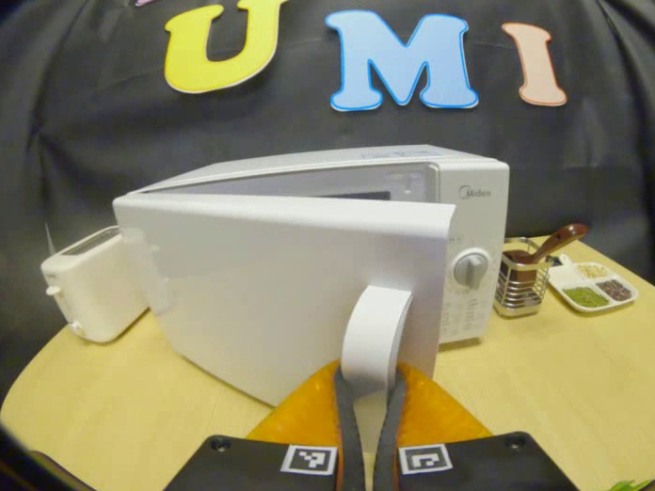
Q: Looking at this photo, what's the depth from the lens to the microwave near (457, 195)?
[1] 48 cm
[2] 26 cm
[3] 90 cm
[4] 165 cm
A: [2]
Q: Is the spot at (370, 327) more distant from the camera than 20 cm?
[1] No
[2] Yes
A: [1]
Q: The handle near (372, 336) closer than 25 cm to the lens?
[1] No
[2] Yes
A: [2]
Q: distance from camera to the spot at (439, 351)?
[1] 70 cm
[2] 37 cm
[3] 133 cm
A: [2]
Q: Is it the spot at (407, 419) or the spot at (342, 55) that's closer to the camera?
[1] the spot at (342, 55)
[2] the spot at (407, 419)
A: [2]
